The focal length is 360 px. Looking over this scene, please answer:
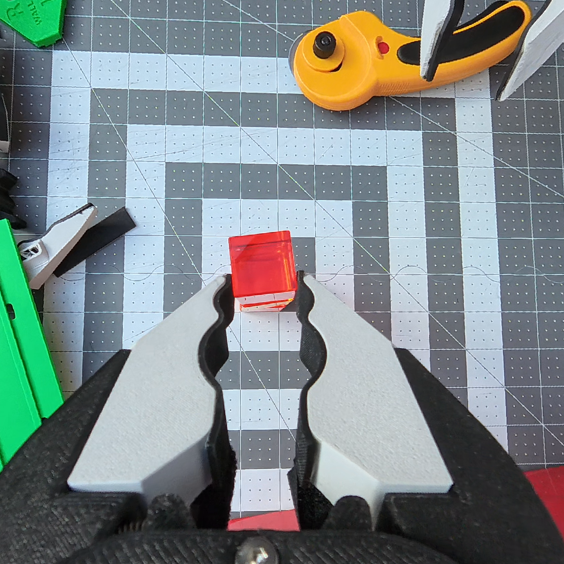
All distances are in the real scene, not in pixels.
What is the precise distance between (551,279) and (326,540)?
0.279 metres

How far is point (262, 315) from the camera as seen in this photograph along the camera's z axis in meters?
0.238

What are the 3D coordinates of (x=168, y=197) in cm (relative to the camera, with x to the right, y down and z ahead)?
(-7.7, -5.5, 24.5)

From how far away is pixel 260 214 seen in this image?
24.8cm

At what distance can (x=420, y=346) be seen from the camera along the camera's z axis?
0.801ft

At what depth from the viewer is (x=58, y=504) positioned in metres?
0.056

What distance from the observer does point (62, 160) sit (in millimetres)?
242

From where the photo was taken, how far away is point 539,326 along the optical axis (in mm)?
253

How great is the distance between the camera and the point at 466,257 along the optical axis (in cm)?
25.6

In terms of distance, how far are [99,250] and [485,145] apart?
27.8cm

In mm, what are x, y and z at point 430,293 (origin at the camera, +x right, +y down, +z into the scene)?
(101, 10, 250)

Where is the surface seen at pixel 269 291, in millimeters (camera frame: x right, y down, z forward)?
(-5, 4, 137)

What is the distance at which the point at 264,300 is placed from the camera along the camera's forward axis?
152 millimetres

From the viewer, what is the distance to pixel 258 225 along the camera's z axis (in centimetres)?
24.7
